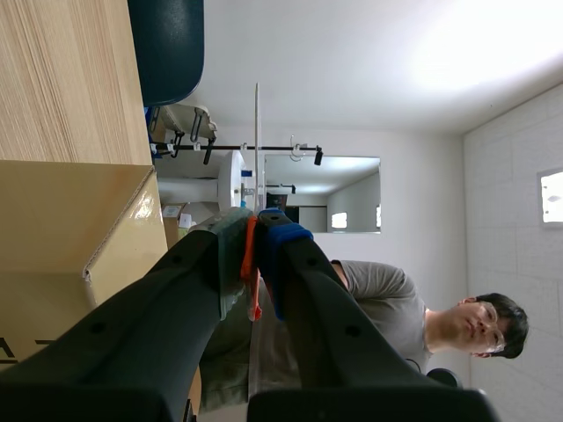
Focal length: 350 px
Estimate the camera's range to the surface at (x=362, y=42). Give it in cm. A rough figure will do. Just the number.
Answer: 149
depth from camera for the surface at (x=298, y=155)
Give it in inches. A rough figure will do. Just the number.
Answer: 90
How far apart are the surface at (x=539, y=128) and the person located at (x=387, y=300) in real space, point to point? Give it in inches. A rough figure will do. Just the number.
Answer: 63
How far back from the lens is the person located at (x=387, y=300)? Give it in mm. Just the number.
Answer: 956
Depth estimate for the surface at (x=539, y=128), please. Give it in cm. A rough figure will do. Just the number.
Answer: 187
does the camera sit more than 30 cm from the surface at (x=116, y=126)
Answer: Yes
